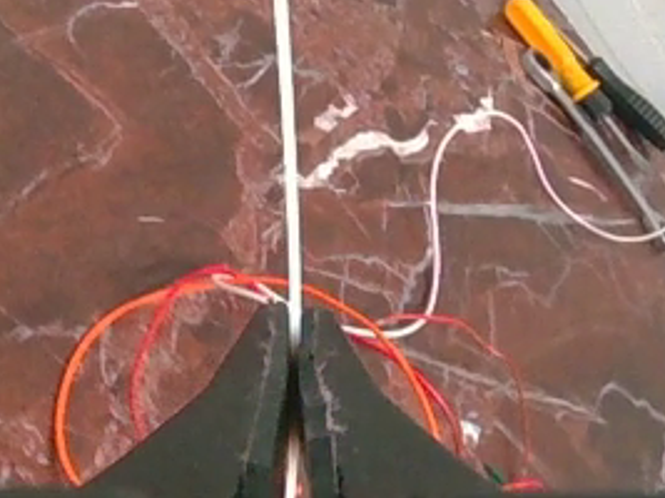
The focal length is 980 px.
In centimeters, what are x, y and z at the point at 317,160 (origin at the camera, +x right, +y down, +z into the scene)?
(-0.6, -3.5, 38.1)

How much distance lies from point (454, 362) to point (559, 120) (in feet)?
0.75

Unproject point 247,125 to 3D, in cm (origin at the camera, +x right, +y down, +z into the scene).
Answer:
(-3.2, -4.6, 36.3)

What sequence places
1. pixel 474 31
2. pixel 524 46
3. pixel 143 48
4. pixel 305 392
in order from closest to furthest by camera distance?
pixel 305 392, pixel 143 48, pixel 474 31, pixel 524 46

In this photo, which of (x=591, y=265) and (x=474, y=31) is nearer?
(x=591, y=265)

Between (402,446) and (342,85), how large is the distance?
34.1 cm

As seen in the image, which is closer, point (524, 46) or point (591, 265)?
point (591, 265)

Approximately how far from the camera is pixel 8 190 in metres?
0.27

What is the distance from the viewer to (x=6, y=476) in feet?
0.76

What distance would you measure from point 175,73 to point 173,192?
56 millimetres

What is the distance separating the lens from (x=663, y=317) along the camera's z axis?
0.51m

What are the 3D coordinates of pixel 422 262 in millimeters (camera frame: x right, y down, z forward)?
(35, 5, 392)

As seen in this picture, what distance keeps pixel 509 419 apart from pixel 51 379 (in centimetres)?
18.9

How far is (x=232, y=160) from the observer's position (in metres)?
0.35

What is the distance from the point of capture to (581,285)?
0.47m

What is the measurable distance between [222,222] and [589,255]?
0.23 metres

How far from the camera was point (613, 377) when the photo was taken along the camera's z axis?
44.4 cm

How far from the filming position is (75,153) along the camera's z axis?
0.30 metres

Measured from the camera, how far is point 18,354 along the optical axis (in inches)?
9.87

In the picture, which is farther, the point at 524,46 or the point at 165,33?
the point at 524,46

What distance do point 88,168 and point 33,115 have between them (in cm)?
2.3

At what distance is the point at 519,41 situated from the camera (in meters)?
0.57

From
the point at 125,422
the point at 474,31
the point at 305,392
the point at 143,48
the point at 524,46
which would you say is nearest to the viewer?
the point at 305,392
